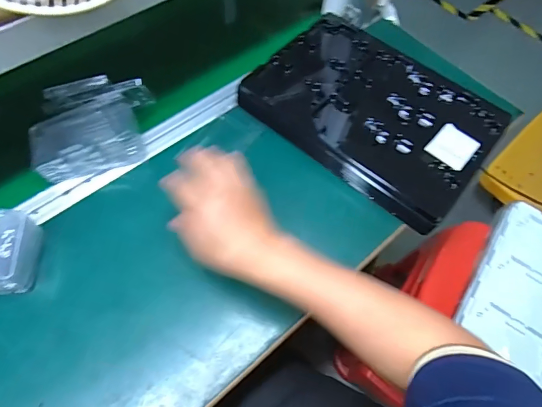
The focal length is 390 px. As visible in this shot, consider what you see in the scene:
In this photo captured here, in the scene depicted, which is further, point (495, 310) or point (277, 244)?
point (495, 310)

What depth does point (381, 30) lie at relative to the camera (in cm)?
69.6

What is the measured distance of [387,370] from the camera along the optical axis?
1.148 ft

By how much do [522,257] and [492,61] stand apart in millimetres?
1600

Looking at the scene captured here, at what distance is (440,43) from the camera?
191.6 centimetres

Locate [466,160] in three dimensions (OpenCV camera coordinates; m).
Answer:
(0.257, -0.056, 0.507)

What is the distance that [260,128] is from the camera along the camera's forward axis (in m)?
0.573

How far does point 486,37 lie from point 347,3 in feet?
5.189

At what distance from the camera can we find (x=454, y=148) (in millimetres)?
519

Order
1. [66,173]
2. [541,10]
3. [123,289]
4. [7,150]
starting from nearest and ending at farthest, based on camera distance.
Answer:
[123,289] → [66,173] → [7,150] → [541,10]

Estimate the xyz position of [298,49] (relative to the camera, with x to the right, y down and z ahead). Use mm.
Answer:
(44, -240, 601)

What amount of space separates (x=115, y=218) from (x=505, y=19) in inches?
80.52

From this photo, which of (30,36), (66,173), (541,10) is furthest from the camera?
(541,10)

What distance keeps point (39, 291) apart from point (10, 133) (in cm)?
29.2

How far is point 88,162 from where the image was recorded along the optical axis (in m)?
0.500

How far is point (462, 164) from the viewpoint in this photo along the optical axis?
1.655 ft

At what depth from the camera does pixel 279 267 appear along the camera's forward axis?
36.7 centimetres

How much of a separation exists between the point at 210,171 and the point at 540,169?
3.816ft

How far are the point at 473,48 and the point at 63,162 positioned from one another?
79.50 inches

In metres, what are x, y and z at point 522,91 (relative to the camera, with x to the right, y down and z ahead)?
(1.227, -0.546, 1.880)

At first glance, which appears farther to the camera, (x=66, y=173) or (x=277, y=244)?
(x=66, y=173)

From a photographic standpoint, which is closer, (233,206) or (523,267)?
(233,206)

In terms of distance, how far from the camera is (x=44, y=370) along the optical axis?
0.406 m
